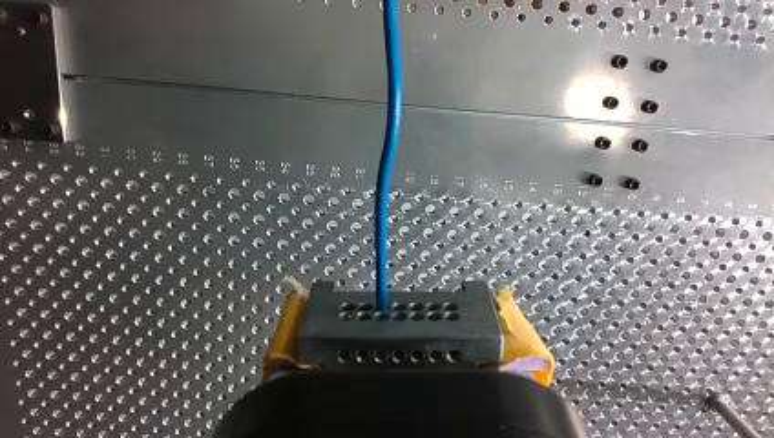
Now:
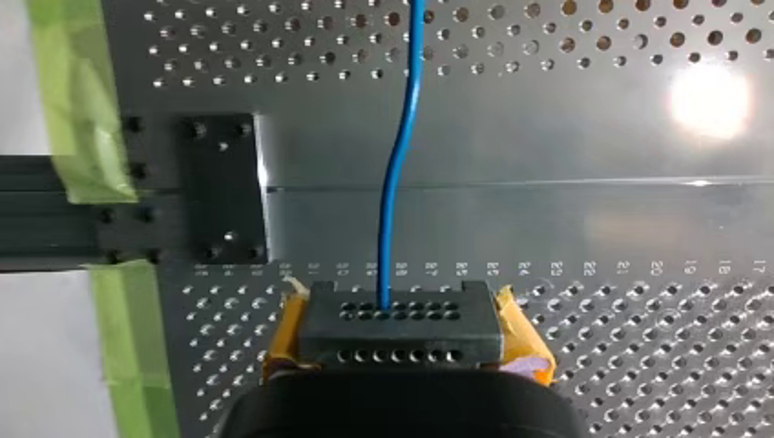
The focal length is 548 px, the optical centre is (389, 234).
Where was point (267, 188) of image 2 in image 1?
[64, 75]
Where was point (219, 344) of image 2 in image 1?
[19, 214]
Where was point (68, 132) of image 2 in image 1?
out of view
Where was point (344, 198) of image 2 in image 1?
[132, 89]
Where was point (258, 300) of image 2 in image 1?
[55, 176]
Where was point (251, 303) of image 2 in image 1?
[48, 179]
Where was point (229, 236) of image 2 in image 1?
[27, 114]
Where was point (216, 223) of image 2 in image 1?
[11, 100]
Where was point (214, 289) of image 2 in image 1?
[14, 162]
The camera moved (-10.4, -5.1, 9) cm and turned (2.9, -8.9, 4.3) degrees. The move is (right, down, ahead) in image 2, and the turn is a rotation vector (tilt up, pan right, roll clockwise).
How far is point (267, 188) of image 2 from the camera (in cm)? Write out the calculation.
In image 1: (64, 75)
Lens distortion: small
Without the rotation = (64, 75) rotated by (-2.9, 8.9, -4.3) degrees = (164, 135)
Parallax in x = 164 - 267 = -103 px
Pixels from centre = 164 - 389 = -225 px
Depth = (focal length * move right - pixels from centre * move ahead) / parallax = (548 * (-10.4) - (-225) * 9) / (-103) = (-5699.2 - (-2025)) / (-103) = -3674.2 / (-103) = 35.7 cm
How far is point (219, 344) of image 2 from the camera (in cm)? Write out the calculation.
In image 1: (19, 214)
Lens distortion: small
Without the rotation = (19, 214) rotated by (-2.9, 8.9, -4.3) degrees = (132, 265)
Parallax in x = 132 - 219 = -87 px
Pixels from centre = 132 - 389 = -257 px
Depth = (focal length * move right - pixels from centre * move ahead) / parallax = (548 * (-10.4) - (-257) * 9) / (-87) = (-5699.2 - (-2313)) / (-87) = -3386.2 / (-87) = 38.9 cm
